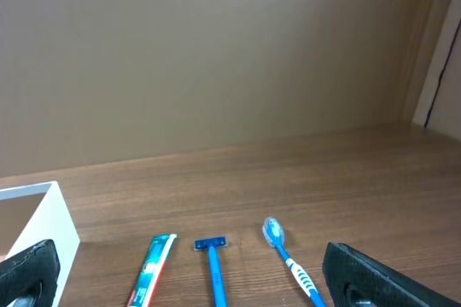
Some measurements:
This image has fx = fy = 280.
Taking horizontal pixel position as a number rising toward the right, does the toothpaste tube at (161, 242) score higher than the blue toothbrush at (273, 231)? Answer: No
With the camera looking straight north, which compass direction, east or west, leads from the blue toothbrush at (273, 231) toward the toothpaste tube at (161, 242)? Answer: West
